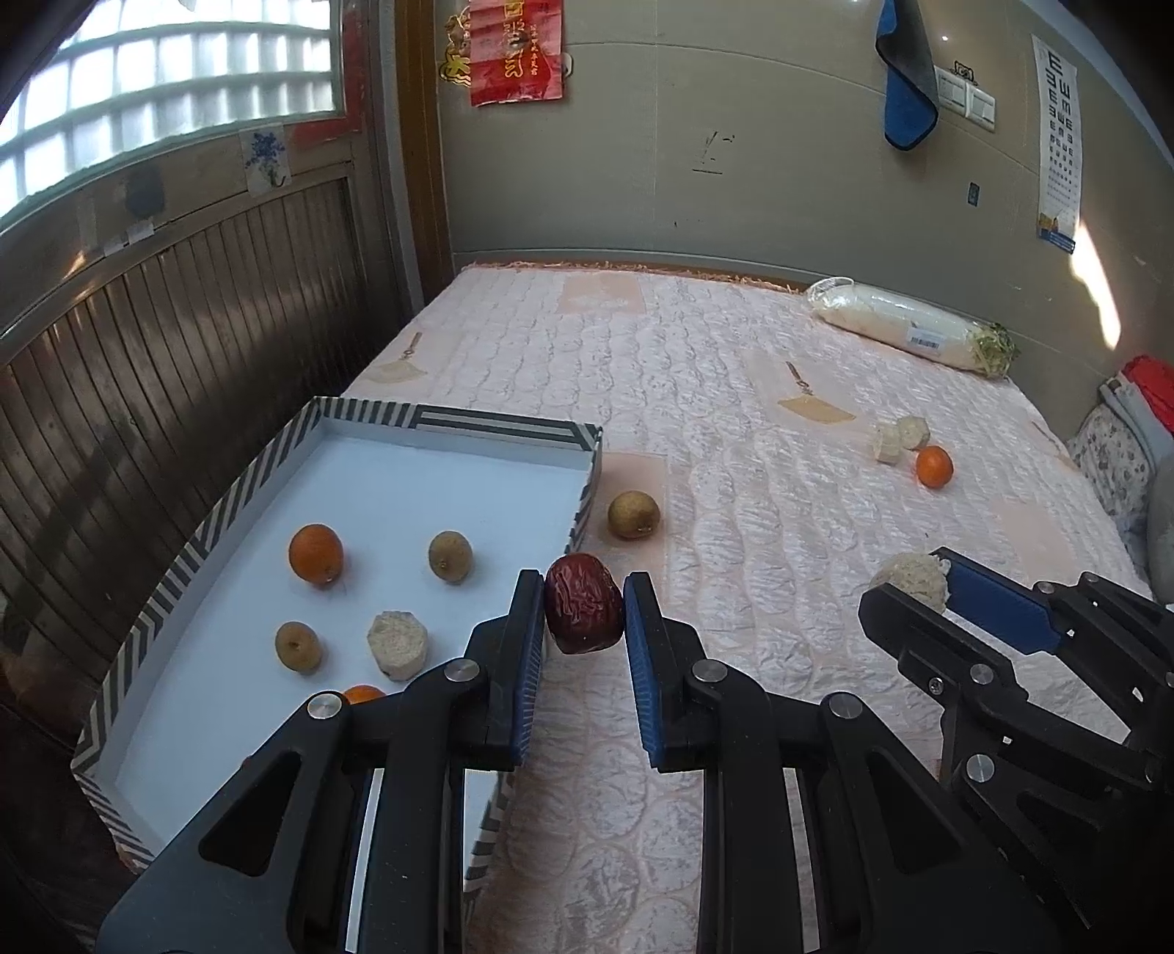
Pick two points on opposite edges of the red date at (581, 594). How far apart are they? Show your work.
Real span ≈ 2.7 cm
Opposite edges: (575, 554), (591, 651)
Apparent span = √((591 - 575)² + (651 - 554)²) = 98 px
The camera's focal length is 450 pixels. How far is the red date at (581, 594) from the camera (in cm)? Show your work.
Depth = focal length × real span / apparent span = 450 × 2.7 / 98 = 12.4 cm
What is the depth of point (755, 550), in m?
0.246
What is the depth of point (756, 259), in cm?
70.6
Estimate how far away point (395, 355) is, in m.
0.423
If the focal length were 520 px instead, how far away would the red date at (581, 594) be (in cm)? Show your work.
Depth = focal length × real span / apparent span = 520 × 2.7 / 98 = 14.3 cm
